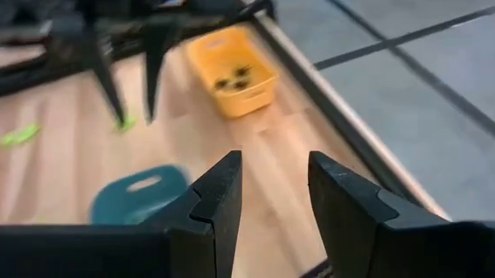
Is the orange bin seen at 234,81 on the left or right of the gripper as seen in the photo?
left

How far is the orange bin seen at 234,81 from me, looking through this camera (inches)?
18.8 inches

